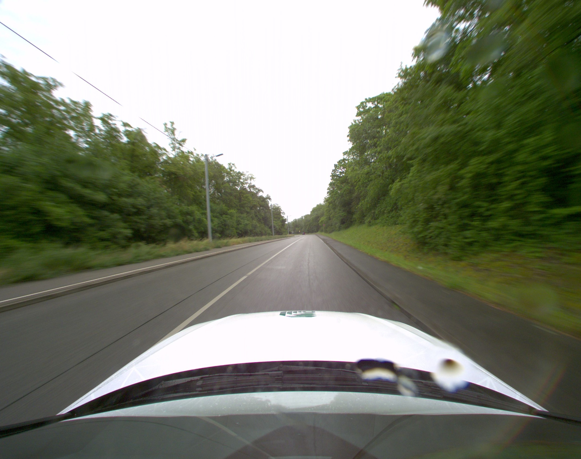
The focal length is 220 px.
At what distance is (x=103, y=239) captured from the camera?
11532mm

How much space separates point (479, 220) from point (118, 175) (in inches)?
720

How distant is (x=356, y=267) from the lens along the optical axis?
776cm

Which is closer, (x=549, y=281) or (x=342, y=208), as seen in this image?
(x=549, y=281)

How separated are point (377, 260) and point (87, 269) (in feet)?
37.7

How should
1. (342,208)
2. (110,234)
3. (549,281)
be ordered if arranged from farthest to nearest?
(342,208)
(110,234)
(549,281)

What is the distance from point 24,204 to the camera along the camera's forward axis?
8.25 metres

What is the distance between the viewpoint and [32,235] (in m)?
8.56

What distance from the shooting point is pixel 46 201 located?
29.3 feet

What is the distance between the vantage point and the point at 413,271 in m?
6.50

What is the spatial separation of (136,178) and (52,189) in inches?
167

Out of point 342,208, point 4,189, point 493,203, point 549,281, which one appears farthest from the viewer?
point 342,208

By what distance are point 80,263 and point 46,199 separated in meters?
3.48

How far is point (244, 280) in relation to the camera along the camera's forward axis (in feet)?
21.9

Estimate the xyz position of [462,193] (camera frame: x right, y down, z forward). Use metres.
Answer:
(6.31, -1.28, 8.18)

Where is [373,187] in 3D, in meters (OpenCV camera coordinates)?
(8.65, -4.36, 23.70)

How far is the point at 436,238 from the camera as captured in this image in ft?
33.1

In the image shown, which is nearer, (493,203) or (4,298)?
(4,298)

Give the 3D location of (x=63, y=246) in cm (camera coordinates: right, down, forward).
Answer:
(-948, 73, 891)

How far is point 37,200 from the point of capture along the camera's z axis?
8822 mm

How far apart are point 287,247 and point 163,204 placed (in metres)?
10.7

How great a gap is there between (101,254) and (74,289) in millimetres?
5433

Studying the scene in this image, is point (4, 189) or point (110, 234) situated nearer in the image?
point (4, 189)
